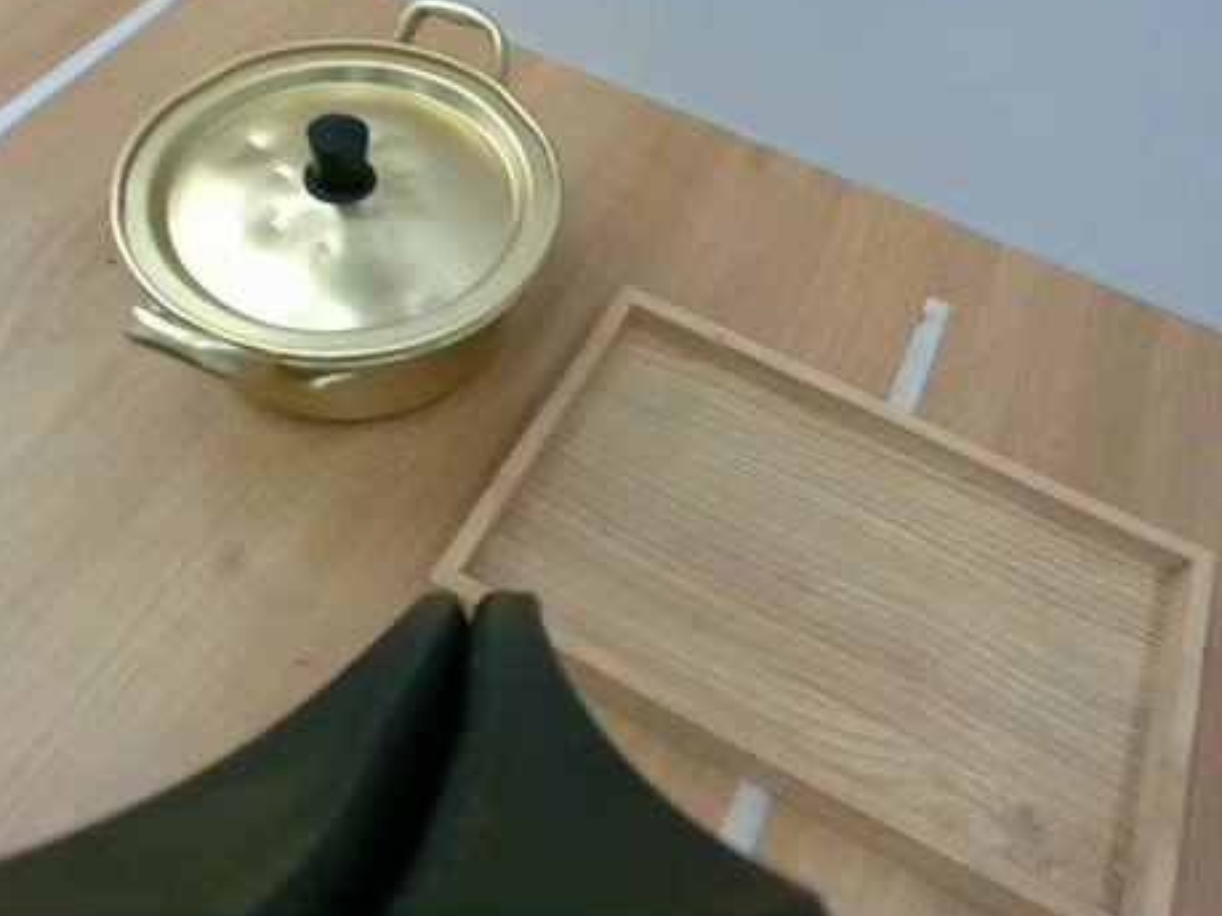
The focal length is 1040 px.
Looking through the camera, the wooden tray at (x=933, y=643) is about 38 centimeters away.
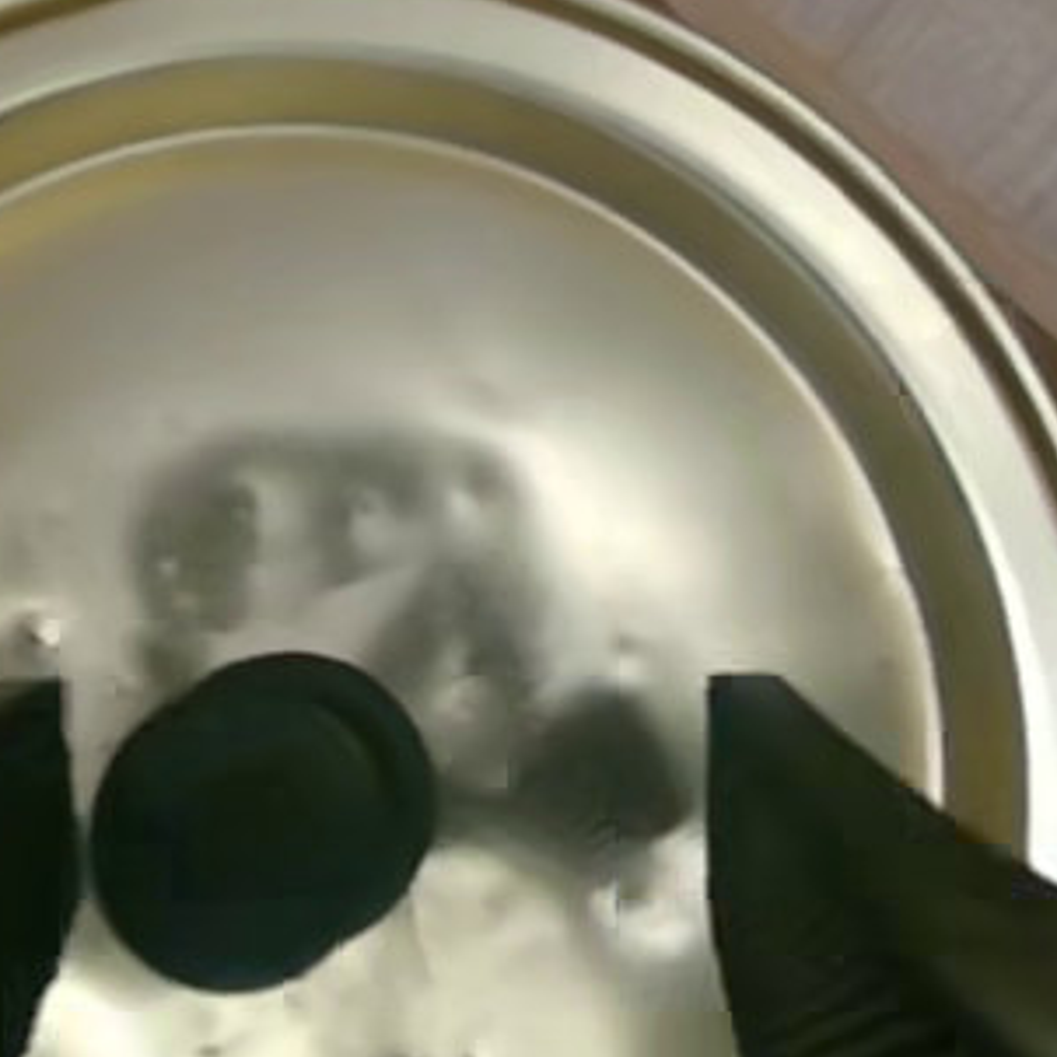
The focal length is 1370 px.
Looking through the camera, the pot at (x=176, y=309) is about 14 centimeters away.
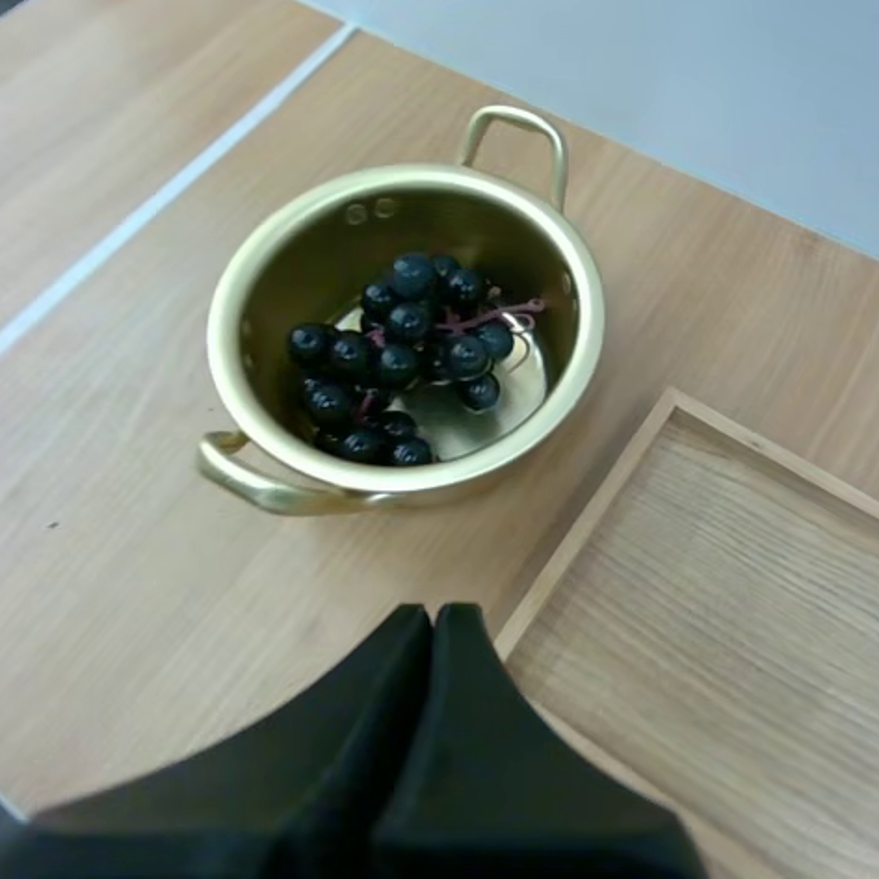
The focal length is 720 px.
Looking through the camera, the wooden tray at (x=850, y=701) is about 29 centimeters away.
